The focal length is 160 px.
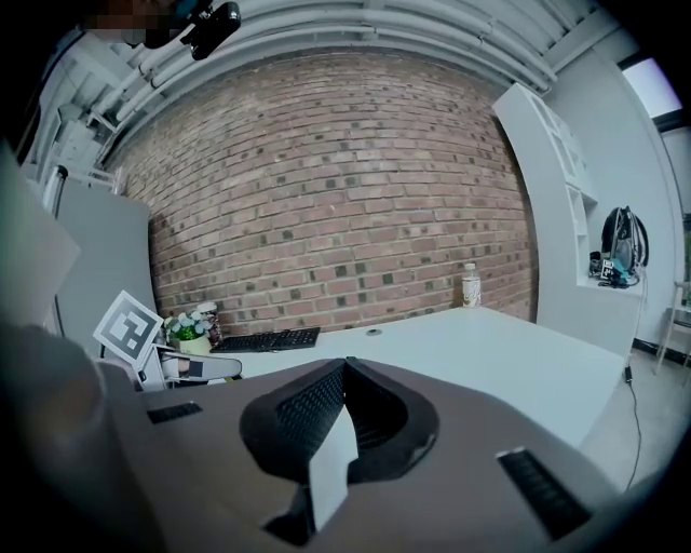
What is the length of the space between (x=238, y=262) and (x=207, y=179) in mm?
447

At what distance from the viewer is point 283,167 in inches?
22.58

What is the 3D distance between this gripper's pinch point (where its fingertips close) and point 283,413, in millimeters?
56

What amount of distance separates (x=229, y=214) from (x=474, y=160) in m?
1.200

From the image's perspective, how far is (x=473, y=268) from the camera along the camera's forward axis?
0.550m

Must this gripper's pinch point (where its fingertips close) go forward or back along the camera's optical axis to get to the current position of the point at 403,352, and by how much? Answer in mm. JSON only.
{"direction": "forward", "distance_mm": 292}

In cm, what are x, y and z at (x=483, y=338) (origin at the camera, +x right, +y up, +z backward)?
(37.2, -16.7, -35.7)

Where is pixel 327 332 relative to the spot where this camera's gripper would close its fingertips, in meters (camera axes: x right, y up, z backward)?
(-0.072, -0.164, -0.526)

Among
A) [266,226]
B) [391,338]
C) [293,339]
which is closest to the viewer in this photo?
[391,338]

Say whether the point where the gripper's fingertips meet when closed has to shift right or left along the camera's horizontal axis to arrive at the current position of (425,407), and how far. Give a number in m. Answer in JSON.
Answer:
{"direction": "right", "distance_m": 0.039}

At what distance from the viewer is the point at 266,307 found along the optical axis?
61.6 centimetres

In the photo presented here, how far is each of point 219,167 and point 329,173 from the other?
52.7 cm

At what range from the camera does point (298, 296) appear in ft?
2.030

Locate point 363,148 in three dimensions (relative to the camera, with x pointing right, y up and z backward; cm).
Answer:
(6.6, 54.6, -58.2)

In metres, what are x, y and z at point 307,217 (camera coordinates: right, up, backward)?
(-0.155, 0.232, -0.596)

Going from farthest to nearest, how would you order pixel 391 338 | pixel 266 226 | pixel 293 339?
pixel 266 226, pixel 293 339, pixel 391 338

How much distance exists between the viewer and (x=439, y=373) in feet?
0.946

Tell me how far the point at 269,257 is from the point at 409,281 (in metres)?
0.565

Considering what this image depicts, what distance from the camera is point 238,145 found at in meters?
0.548

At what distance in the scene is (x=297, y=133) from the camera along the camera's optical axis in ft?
1.842

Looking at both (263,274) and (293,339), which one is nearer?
(293,339)

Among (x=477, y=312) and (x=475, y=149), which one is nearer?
(x=477, y=312)

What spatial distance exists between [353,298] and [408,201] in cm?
45.3

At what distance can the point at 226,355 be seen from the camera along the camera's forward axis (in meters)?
0.478

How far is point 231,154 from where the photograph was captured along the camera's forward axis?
0.551 metres

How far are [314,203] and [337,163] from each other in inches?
7.73

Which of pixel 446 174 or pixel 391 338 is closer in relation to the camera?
pixel 391 338
